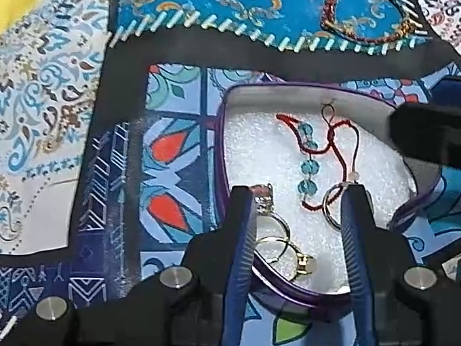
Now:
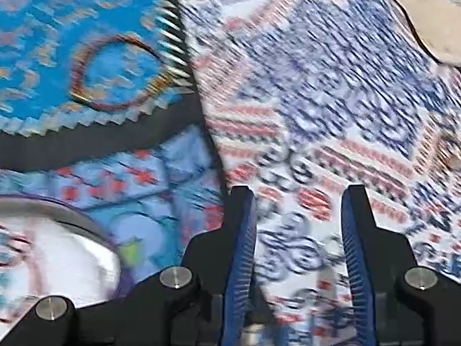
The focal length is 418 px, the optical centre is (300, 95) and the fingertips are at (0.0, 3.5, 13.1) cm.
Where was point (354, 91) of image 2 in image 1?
out of view
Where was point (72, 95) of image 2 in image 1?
[324, 23]
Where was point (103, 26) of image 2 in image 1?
out of view
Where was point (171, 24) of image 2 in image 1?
out of view
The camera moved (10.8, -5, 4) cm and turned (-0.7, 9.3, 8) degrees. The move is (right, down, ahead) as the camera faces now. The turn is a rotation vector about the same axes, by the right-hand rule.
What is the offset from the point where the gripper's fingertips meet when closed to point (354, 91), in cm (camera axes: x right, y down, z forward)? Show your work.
In image 1: out of view, so can't triangulate
Depth by eye ≈ 22.4 cm
Right of the camera = (x − centre x) × depth ÷ focal length = (354 − 300) × 22.4 ÷ 418 = 2.9 cm
Down from the camera = (y − centre y) × depth ÷ focal length = (91 − 95) × 22.4 ÷ 418 = -0.2 cm
Offset = (right, down, depth) − fingertips = (2.9, -0.2, 22.4) − (0.0, 3.5, 13.1) = (2.9, -3.7, 9.3) cm
Is that point where the fingertips would close? no
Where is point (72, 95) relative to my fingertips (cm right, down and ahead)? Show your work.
In image 1: (324, 23)
Lens distortion: too large to triangulate
Depth by eye ≈ 23.8 cm
Right of the camera ≈ -14.6 cm
Down from the camera ≈ 0.0 cm
Offset = (right, down, depth) − fingertips = (-14.6, 0.0, 23.8) − (0.0, 3.5, 13.1) = (-14.6, -3.5, 10.7) cm
Is that point where the fingertips would close? no
